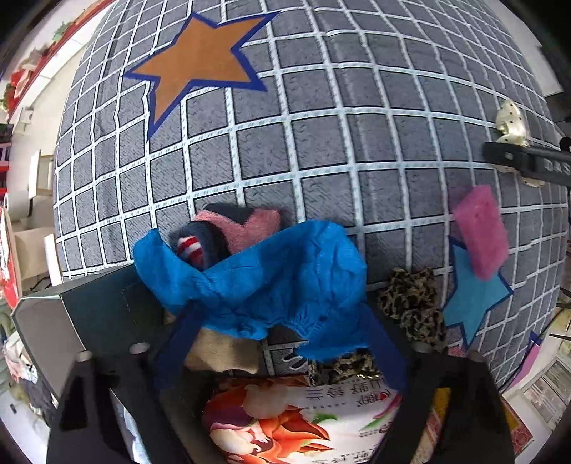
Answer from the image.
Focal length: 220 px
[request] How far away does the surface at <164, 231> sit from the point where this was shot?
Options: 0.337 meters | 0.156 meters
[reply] 0.156 meters
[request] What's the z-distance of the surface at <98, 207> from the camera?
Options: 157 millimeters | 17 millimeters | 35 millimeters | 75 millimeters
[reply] 157 millimeters
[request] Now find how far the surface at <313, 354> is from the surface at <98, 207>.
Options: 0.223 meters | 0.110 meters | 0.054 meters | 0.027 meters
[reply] 0.223 meters
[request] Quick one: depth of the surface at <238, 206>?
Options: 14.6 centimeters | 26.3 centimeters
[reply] 14.6 centimeters
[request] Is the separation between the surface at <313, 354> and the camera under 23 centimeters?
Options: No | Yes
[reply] Yes
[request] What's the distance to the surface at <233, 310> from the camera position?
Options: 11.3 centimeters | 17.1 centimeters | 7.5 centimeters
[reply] 11.3 centimeters
